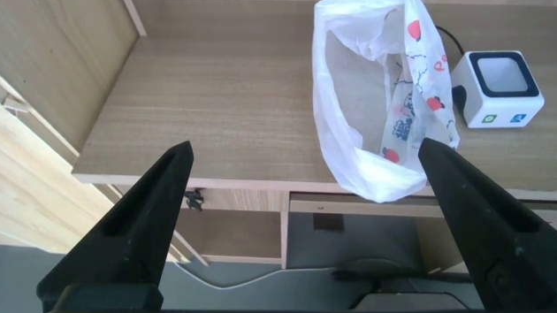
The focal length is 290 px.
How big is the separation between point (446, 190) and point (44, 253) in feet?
4.700

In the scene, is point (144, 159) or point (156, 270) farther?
point (144, 159)

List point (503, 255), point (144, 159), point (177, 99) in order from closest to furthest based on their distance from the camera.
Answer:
1. point (503, 255)
2. point (144, 159)
3. point (177, 99)

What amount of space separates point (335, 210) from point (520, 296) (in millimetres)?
465

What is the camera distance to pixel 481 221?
89 millimetres

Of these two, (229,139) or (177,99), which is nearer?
(229,139)

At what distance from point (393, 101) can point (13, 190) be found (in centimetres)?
72.8

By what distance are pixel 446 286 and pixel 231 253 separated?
753 millimetres

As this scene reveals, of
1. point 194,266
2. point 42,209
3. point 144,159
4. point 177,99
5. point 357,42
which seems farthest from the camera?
point 194,266

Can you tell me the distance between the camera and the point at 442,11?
0.665 metres

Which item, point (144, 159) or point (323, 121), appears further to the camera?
point (144, 159)

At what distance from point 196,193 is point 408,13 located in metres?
0.424

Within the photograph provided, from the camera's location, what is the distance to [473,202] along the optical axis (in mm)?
94

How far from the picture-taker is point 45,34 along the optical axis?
1.294ft

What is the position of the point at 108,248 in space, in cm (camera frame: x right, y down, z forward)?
(-4.4, 2.4, 7.6)

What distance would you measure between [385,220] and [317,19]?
88.8 cm

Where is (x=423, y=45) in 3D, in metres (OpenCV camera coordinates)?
(0.224, -0.171, 0.459)

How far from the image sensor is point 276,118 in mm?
480

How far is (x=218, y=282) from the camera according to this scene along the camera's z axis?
100.5 centimetres

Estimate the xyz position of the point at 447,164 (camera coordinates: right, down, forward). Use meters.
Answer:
(0.064, 0.003, 0.111)

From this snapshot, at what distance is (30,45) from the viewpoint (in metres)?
0.374

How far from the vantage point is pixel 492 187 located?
0.310 feet

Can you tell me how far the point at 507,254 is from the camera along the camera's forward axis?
0.078 m
